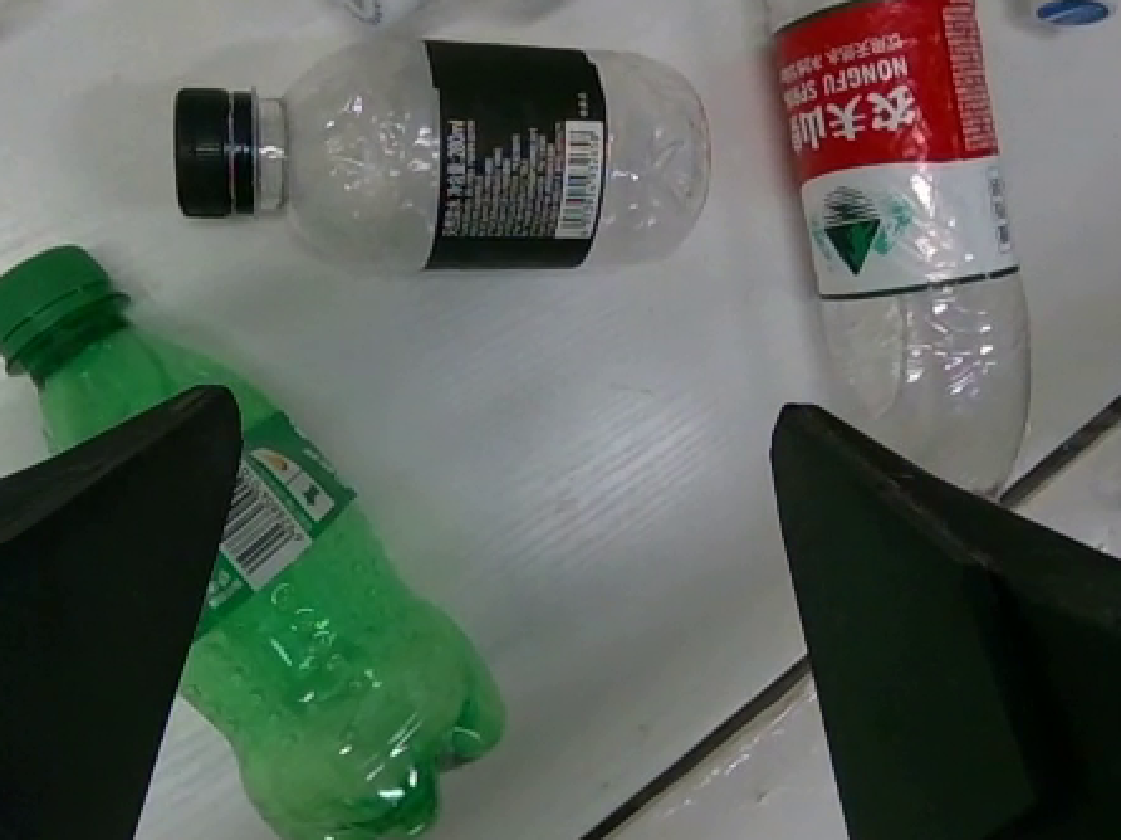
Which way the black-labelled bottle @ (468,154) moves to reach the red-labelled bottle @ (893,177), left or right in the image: right.
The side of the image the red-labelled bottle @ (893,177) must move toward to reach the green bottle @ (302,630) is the left.
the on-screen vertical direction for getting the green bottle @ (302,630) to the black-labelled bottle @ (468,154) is up
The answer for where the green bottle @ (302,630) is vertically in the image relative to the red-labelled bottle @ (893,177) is down.
